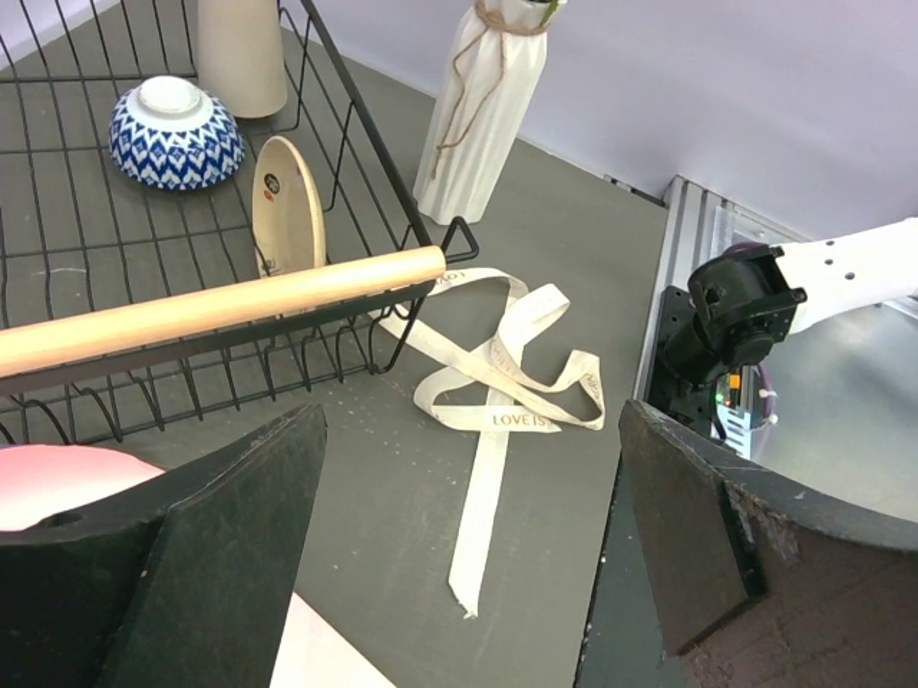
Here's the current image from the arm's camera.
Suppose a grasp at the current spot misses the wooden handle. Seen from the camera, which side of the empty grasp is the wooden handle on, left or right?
left

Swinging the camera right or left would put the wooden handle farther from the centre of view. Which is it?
right

